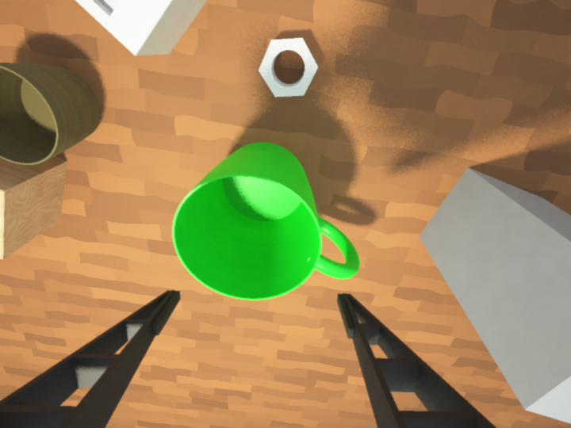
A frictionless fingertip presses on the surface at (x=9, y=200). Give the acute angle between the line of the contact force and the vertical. 90 degrees.
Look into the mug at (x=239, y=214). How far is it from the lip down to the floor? 8.4 centimeters.
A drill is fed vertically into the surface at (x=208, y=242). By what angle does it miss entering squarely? 86 degrees.
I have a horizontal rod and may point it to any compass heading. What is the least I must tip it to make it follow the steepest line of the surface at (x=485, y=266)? 90 degrees.
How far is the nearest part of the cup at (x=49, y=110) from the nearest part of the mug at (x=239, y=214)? 8.7 centimeters.
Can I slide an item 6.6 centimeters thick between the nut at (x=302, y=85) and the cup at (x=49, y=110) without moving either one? Yes.
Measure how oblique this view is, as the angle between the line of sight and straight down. 29 degrees.
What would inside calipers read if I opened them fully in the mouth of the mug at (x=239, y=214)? 8.1 centimeters.
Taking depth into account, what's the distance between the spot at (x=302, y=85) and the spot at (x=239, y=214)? 11.4 centimeters.
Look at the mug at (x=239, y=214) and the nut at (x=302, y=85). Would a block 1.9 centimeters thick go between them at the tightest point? Yes.
